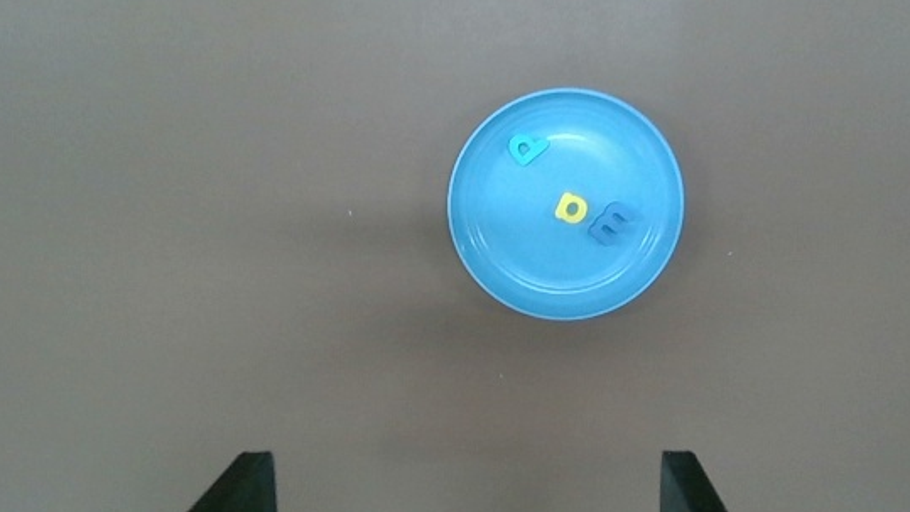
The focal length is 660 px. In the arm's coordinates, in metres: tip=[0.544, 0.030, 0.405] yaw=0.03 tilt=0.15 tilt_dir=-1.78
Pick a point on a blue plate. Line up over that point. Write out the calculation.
Blue plate: pixel (568, 195)
Where the gripper would land: (516, 178)
Error right in the picture ≈ 0.045 m
Error up in the picture ≈ -0.015 m
Picture right, in the arm's axes = (cos(yaw), sin(yaw)) = (cos(0.03), sin(0.03)) = (1.000, 0.030)
Picture up, in the arm's axes = (-sin(yaw), cos(yaw)) = (-0.030, 1.000)
Move = error right × picture right + error up × picture up = 0.045 × (1.000, 0.030) + (-0.015) × (-0.030, 1.000) = (0.045, -0.014) m
New position = tip + move = (0.544, 0.030) + (0.045, -0.014) = (0.589, 0.016) m
Distance to move = √(0.045² + (-0.014)²) = 0.047 m
Lined up already (within 0.02 m)? 0.047 ≥ 0.02, so no
